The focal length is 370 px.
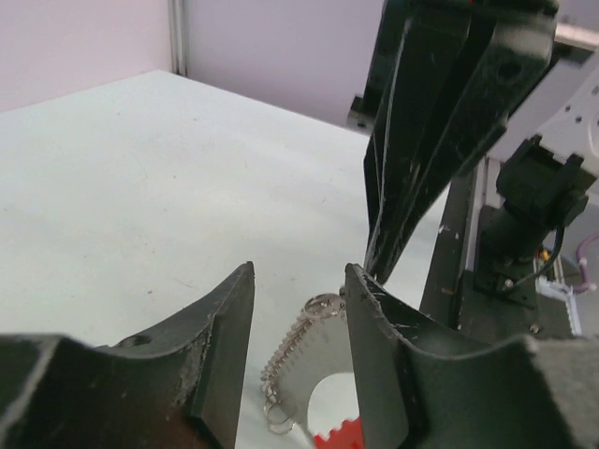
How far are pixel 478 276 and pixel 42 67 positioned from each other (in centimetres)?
73.8

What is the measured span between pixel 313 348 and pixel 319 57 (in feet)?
2.254

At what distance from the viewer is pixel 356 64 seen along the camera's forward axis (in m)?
0.730

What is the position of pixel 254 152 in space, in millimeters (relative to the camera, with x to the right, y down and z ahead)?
(-79, -124, 600)

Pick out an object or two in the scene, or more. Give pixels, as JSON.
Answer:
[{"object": "keyring", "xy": [288, 351]}]

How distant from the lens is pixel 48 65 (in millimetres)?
609

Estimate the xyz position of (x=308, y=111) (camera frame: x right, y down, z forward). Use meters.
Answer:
(0.013, -0.261, 0.824)

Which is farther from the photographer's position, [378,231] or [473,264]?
[473,264]

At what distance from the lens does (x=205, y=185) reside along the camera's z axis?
50.3 cm

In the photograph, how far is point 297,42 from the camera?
75.5 cm

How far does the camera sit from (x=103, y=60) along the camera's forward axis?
2.290ft

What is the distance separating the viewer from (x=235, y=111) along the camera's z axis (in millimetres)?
716

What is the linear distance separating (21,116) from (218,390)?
674 millimetres

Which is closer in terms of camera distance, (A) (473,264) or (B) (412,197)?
(B) (412,197)

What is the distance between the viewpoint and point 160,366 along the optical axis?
0.177 feet

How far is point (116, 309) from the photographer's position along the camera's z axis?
330mm

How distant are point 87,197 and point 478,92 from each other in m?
0.450
